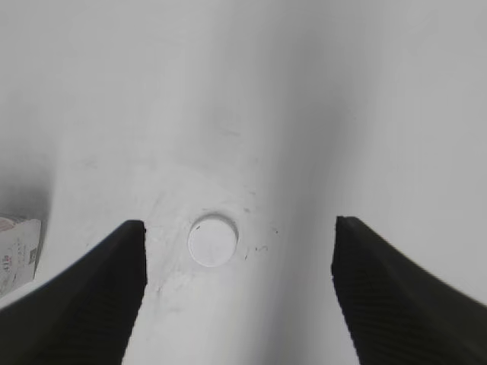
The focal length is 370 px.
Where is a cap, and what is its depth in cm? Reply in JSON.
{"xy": [212, 239], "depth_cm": 30.3}
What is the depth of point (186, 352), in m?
0.311
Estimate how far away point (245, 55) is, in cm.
29.1
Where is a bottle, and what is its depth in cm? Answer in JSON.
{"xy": [17, 250], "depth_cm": 26.6}
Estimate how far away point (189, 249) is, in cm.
30.2
